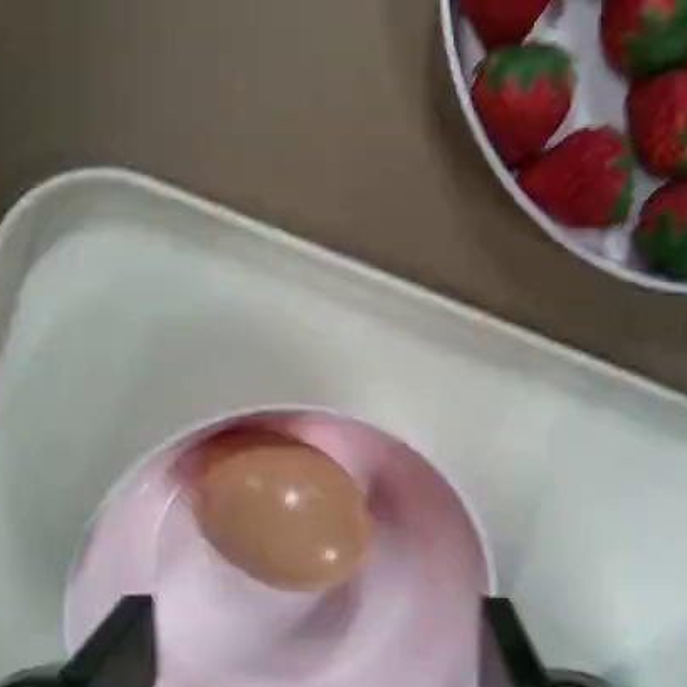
Across and up/down, how far is the brown egg from where the TCP is pointing? Use a full sentence.

You point straight at the brown egg after moving 1.1 cm to the left and 2.4 cm up.

After going 3 cm forward, am I still short of the brown egg? True or false?

false

